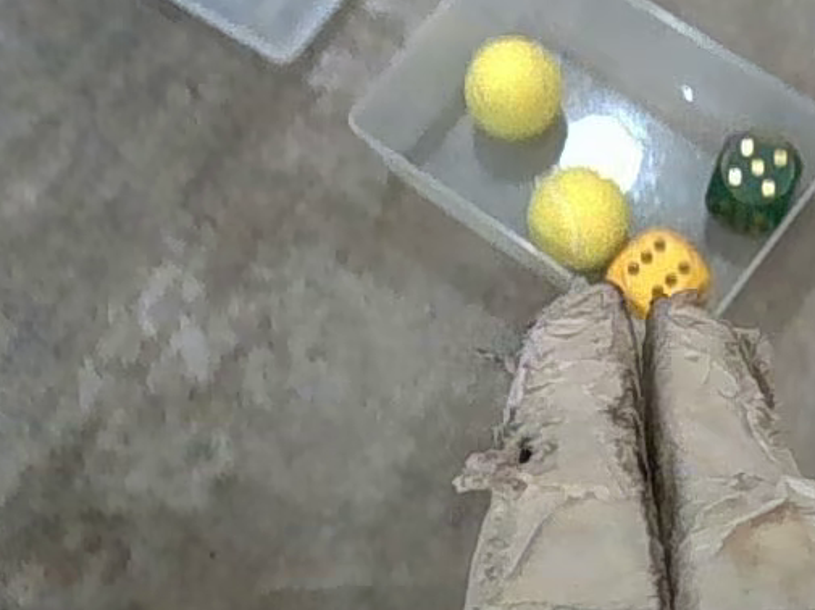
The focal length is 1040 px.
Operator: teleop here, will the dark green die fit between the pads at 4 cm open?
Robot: no
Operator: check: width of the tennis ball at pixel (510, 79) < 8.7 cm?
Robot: yes
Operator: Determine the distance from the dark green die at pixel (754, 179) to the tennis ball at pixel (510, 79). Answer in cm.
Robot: ~16.8 cm
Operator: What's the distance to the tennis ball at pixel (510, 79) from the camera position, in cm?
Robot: ~66.7 cm
